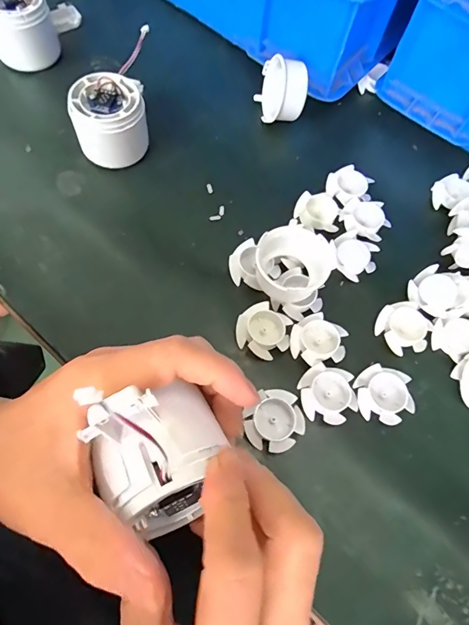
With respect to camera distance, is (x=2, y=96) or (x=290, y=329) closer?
(x=290, y=329)

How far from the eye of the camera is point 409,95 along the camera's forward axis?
1.258 feet

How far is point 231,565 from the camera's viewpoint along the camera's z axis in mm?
127

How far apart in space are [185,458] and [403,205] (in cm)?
31.3

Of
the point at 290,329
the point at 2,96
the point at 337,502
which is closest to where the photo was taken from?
the point at 337,502

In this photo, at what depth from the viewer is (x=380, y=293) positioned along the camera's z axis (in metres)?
0.321

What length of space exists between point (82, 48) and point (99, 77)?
117mm

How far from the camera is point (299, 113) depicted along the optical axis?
1.206 feet

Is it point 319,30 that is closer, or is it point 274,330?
point 274,330

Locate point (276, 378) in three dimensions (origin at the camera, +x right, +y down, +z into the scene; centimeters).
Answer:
(3.0, 4.7, 28.8)

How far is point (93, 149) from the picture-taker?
0.328 meters

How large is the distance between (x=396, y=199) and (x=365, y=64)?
15.1 cm

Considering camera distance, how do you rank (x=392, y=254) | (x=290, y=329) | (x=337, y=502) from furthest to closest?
(x=392, y=254) > (x=290, y=329) > (x=337, y=502)

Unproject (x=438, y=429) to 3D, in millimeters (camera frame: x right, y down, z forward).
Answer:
(146, 84, 285)

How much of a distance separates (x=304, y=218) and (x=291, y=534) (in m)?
0.256

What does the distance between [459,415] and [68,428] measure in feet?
0.877

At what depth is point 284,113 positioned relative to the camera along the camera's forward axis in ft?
1.197

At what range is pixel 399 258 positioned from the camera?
0.335m

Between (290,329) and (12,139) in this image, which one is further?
(12,139)

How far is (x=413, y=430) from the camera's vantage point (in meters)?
0.283

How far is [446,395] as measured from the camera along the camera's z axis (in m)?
0.297

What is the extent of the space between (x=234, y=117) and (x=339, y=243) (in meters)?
0.171

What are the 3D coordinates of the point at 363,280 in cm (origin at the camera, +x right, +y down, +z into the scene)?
(10.6, -2.6, 32.8)
